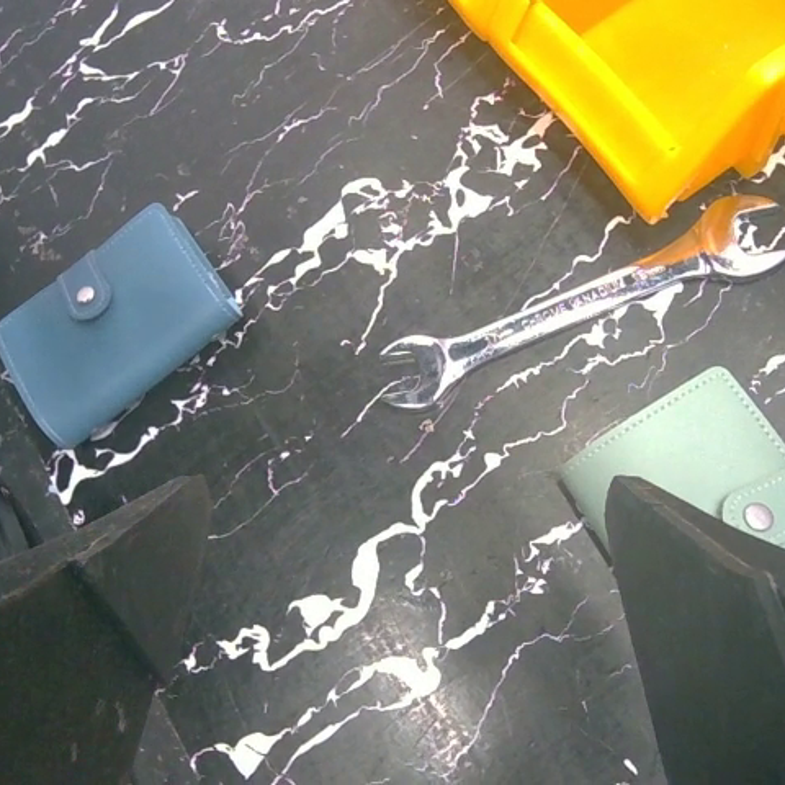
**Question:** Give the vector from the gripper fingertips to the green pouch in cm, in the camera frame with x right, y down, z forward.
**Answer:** [11.0, -0.2, 10.4]

